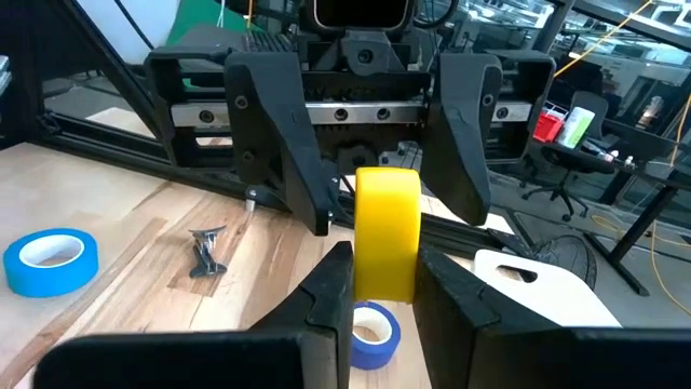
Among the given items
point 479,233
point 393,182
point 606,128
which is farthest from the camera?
point 606,128

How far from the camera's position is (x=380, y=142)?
0.177m

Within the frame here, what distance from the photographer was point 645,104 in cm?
316.6

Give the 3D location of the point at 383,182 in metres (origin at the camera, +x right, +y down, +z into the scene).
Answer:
(0.008, -0.003, 0.095)

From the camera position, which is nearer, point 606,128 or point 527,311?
point 527,311

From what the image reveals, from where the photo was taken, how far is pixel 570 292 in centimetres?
39.7

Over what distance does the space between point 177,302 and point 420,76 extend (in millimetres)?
290

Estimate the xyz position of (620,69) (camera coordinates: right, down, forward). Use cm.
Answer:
(245.9, -114.7, 317.2)

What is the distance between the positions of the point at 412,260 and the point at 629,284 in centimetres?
314.9

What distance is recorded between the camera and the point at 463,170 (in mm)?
130

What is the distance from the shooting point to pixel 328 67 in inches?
6.58

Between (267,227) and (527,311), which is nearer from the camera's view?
(527,311)

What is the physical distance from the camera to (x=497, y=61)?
0.157 m

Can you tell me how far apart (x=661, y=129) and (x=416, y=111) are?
12.620ft

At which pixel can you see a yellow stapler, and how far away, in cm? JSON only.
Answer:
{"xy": [387, 232], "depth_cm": 9.4}

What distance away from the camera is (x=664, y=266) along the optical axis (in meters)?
2.932

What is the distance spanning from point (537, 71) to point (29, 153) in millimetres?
570

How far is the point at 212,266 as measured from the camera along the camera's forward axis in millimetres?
359
